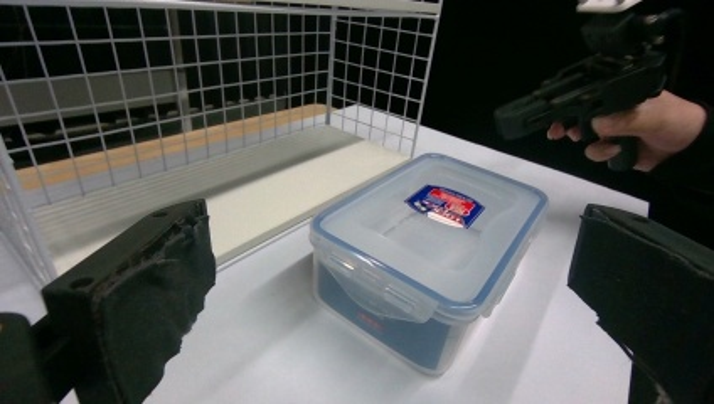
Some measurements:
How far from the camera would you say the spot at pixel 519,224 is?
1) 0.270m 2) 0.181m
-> 1) 0.270m
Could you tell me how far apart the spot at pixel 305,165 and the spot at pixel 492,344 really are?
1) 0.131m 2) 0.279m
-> 2) 0.279m
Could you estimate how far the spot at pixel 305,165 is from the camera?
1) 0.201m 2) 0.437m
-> 2) 0.437m
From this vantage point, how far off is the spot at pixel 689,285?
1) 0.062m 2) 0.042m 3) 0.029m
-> 1) 0.062m
